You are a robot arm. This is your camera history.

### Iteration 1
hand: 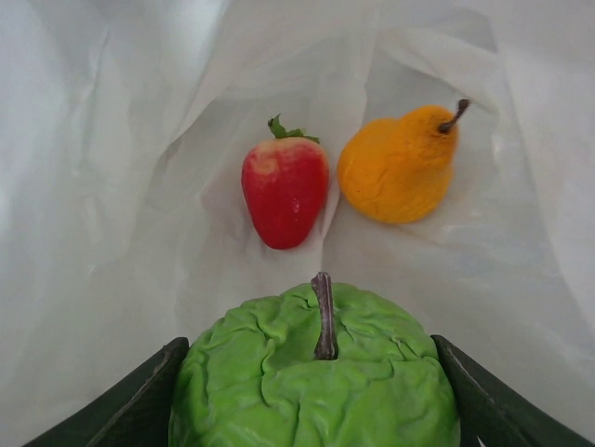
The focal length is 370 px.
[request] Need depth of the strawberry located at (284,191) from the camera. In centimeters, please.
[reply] 22.3
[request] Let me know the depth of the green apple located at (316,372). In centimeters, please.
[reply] 7.4

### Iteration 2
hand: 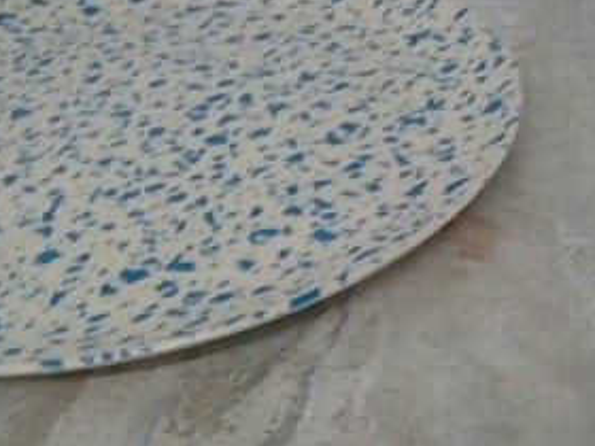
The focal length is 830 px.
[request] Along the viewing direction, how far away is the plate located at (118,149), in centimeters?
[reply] 28.5
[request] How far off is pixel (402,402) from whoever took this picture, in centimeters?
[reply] 18.4
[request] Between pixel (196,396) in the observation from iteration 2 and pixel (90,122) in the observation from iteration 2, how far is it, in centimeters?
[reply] 13.7
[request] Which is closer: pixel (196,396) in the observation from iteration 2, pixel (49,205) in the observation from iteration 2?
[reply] pixel (196,396) in the observation from iteration 2
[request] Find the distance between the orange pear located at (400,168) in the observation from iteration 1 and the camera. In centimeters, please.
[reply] 19.8
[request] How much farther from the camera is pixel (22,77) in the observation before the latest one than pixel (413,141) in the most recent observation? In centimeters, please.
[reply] 13.1
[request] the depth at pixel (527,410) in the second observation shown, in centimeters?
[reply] 17.6
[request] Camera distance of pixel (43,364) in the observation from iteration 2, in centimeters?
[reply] 19.5
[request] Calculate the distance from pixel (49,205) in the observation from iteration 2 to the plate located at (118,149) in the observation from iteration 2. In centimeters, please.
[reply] 3.2
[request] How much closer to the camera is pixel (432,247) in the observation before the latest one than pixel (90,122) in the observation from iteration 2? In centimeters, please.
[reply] 7.0
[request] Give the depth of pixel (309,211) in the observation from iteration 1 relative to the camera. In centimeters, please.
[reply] 22.9
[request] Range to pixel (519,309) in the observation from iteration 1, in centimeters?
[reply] 20.6
